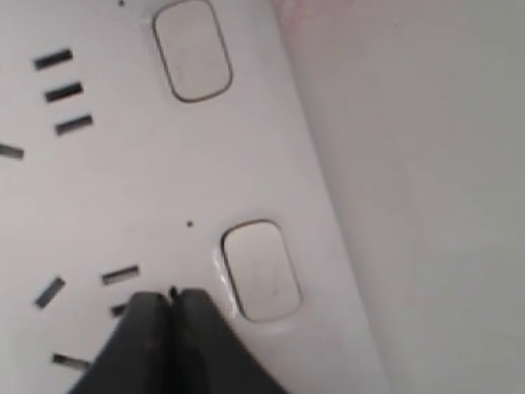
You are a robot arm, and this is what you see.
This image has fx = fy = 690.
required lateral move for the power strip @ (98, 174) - left
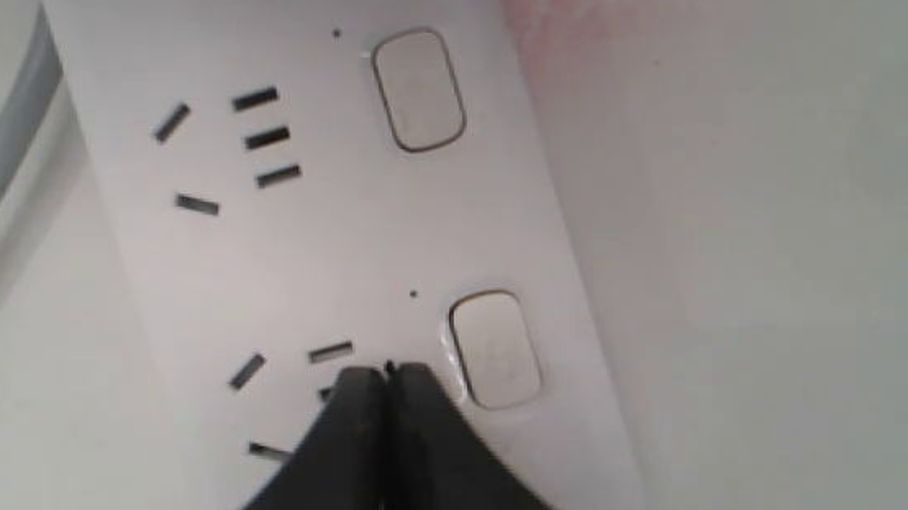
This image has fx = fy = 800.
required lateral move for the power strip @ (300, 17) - left
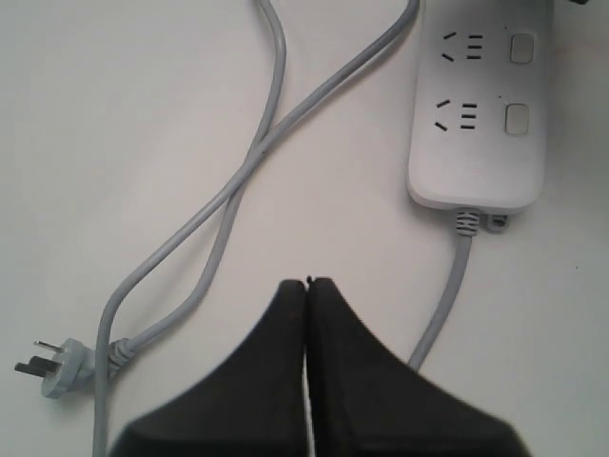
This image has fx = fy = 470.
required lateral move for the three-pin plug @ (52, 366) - left
